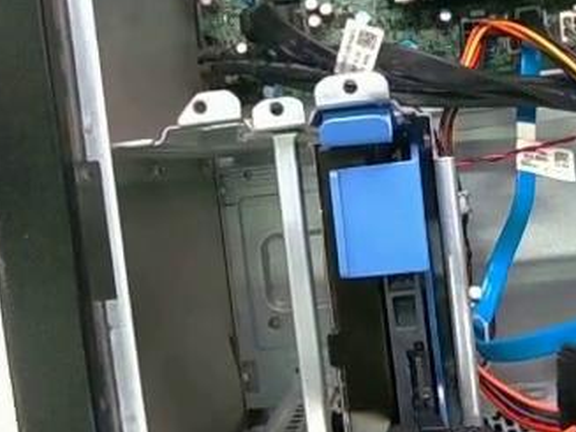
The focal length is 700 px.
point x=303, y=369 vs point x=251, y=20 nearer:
Point x=303, y=369.
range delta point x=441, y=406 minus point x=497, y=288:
-73 millimeters.
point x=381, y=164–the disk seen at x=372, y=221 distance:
14 millimeters.
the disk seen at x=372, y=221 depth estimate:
166 millimeters.
